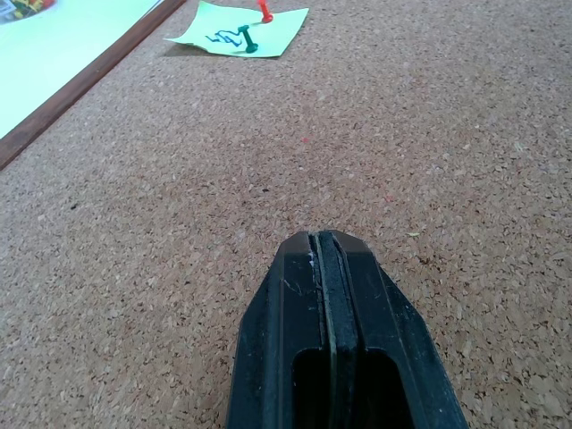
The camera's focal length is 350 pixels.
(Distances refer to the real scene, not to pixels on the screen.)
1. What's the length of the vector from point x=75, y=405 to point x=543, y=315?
About 12.6 cm.
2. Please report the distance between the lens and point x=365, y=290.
About 6.9 cm.
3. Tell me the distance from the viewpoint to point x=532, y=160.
About 11.9 cm.
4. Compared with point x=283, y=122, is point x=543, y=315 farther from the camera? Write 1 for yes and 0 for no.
0
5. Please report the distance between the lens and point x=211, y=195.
About 13.5 cm.
